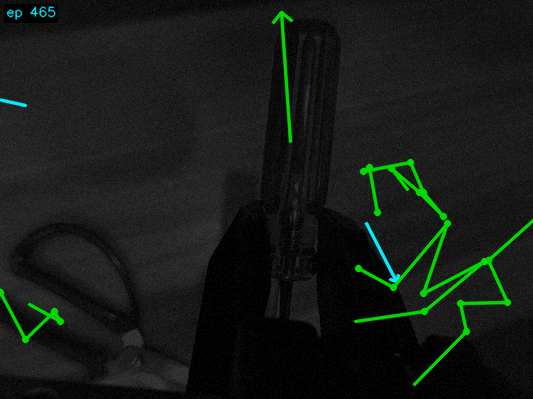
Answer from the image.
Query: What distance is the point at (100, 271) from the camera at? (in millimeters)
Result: approx. 217 mm
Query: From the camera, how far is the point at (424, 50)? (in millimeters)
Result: approx. 284 mm
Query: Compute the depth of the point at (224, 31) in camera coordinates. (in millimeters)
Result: approx. 265 mm
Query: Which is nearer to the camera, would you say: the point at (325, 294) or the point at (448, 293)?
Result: the point at (325, 294)
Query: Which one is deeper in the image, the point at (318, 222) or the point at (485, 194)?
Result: the point at (485, 194)
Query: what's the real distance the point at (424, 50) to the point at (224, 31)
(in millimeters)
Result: approx. 164 mm
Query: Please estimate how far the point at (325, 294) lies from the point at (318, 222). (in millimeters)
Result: approx. 25 mm
